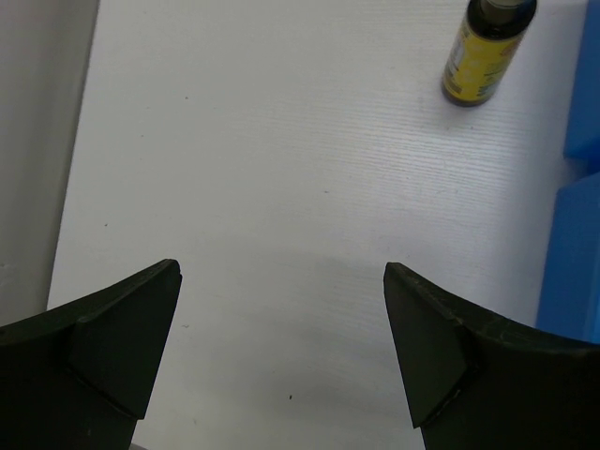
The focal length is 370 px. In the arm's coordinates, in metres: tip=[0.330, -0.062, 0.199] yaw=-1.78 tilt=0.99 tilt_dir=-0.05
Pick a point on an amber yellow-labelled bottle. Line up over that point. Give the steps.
Amber yellow-labelled bottle: at (494, 25)
Spot straight below the gripper: (338, 263)
Offset right in the image ≈ 0.104 m
Offset up in the image ≈ 0.135 m
Image right, in the arm's axes = (cos(yaw), sin(yaw)) = (cos(-1.78), sin(-1.78)) = (-0.208, -0.978)
Image up, in the arm's axes = (-sin(yaw), cos(yaw)) = (0.978, -0.208)
Move = offset right · image right + offset up · image up = 0.104 · (-0.208, -0.978) + 0.135 · (0.978, -0.208) = (0.110, -0.130) m
New position = tip + move = (0.330, -0.062) + (0.110, -0.130) = (0.440, -0.192) m
Length of the move = √(0.110² + (-0.130)²) = 0.170 m
Lined up to begin with (within 0.02 m)? 0.170 ≥ 0.02, so no
